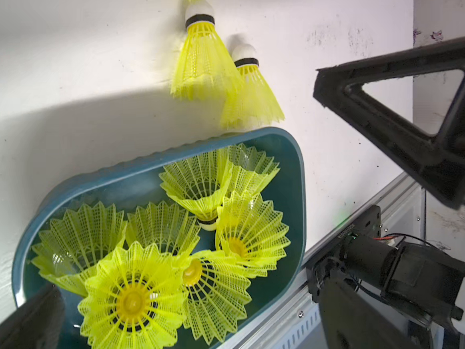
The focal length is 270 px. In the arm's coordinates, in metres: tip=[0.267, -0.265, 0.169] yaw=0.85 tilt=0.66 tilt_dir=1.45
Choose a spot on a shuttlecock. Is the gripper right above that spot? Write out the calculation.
Shuttlecock: pixel (251, 107)
Spot straight below the gripper: (97, 189)
Error right in the picture ≈ 0.132 m
Error up in the picture ≈ 0.063 m
Picture right, in the arm's axes = (cos(yaw), sin(yaw)) = (cos(0.85), sin(0.85)) = (0.660, 0.751)
Picture up, in the arm's axes = (-sin(yaw), cos(yaw)) = (-0.751, 0.660)
Move = error right * picture right + error up * picture up = 0.132 * (0.660, 0.751) + 0.063 * (-0.751, 0.660) = (0.040, 0.141) m
Goal = tip + move = (0.267, -0.265) + (0.040, 0.141) = (0.307, -0.124) m
Distance to move = sqrt(0.040^2 + 0.141^2) = 0.147 m
Lined up (within 0.02 m)? 0.147 >= 0.02, so no
